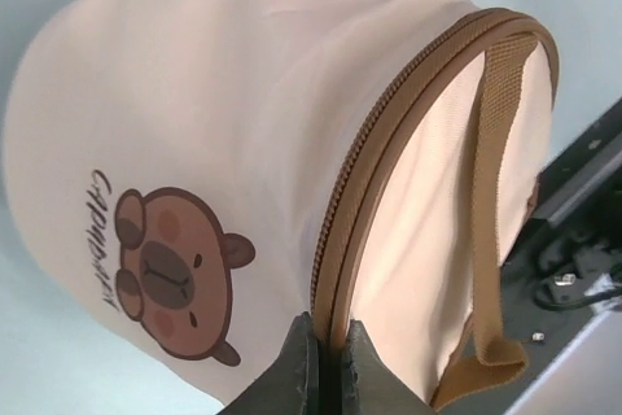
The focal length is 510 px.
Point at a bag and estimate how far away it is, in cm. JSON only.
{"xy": [249, 143], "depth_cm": 14.6}
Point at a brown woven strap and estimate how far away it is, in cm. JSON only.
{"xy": [499, 361], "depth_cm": 20.7}
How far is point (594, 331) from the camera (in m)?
0.474
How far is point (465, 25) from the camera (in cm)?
13.2
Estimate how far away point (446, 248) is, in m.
0.178
